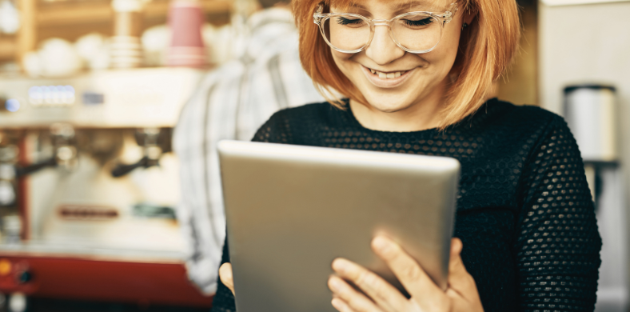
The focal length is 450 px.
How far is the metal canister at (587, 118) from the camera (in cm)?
127.8
